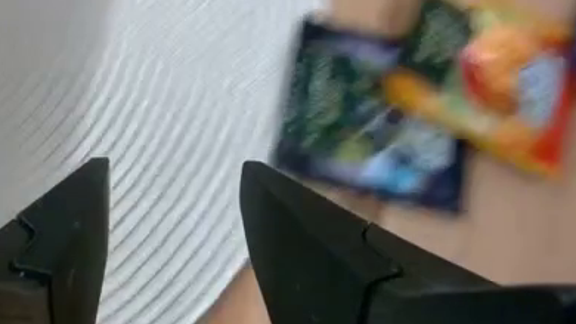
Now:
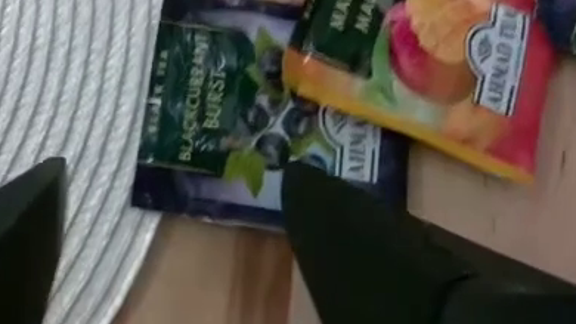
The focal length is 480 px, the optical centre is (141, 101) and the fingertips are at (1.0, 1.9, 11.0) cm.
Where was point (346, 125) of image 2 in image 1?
[425, 127]
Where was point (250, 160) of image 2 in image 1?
[355, 147]
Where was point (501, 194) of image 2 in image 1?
[534, 187]
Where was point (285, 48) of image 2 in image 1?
[384, 70]
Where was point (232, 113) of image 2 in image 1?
[345, 113]
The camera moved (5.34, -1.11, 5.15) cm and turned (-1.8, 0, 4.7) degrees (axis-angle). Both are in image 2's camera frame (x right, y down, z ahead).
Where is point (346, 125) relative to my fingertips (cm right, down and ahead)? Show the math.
Match in image 1: (425, 127)
Lens distortion: small
Corrected for the turn = (425, 127) rotated by (1.8, 0, -4.7) degrees = (425, 89)
Shift in x = 425 − 346 = 79 px
Pixels from centre = 425 − 141 = 284 px
Depth = (focal length × move right − pixels from centre × move ahead) / shift = (480 × 5.34 − 284 × 5.15) / 79 = (2563.2 − 1462.6) / 79 = 1100.6 / 79 = 13.9 cm
Right of the camera = (x − centre x) × depth / focal length = (346 − 141) × 13.9 / 480 = 5.9 cm
Down from the camera = (y − centre y) × depth / focal length = (125 − 101) × 13.9 / 480 = 0.7 cm
From the fingertips = (right, down, depth) − fingertips = (5.9, 0.7, 13.9) − (1.0, 1.9, 11.0) = (4.9, -1.2, 2.9) cm
Would closing now pinch that exact spot? no
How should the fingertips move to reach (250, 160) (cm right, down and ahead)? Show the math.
Match in image 1: (355, 147)
Lens distortion: small
Corrected for the turn = (355, 147) rotated by (1.8, 0, -4.7) degrees = (357, 114)
Shift in x = 357 − 250 = 107 px
Pixels from centre = 357 − 141 = 216 px
Depth = (focal length × move right − pixels from centre × move ahead) / shift = (480 × 5.34 − 216 × 5.15) / 107 = (2563.2 − 1112.4) / 107 = 1450.8 / 107 = 13.6 cm
Right of the camera = (x − centre x) × depth / focal length = (250 − 141) × 13.6 / 480 = 3.1 cm
Down from the camera = (y − centre y) × depth / focal length = (160 − 101) × 13.6 / 480 = 1.7 cm
From the fingertips = (right, down, depth) − fingertips = (3.1, 1.7, 13.6) − (1.0, 1.9, 11.0) = (2.1, -0.2, 2.6) cm
Would closing now pinch that exact spot? no
